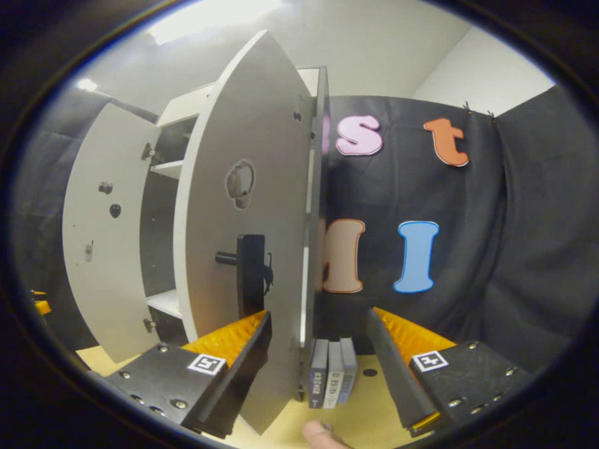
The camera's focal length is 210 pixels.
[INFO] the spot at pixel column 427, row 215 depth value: 65.6 centimeters
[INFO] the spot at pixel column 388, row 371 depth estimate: 7.3 centimeters
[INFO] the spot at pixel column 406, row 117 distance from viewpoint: 68.1 centimeters
